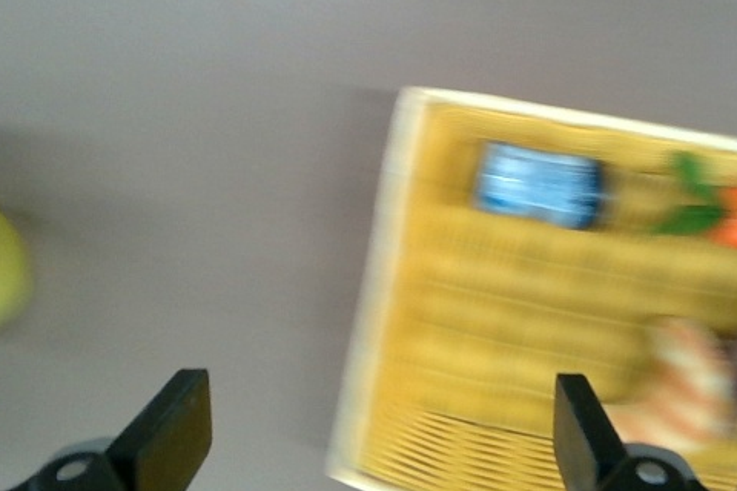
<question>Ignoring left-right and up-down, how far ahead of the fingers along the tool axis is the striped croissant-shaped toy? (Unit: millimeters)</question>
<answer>229</answer>
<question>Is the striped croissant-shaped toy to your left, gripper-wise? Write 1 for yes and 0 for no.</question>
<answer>0</answer>
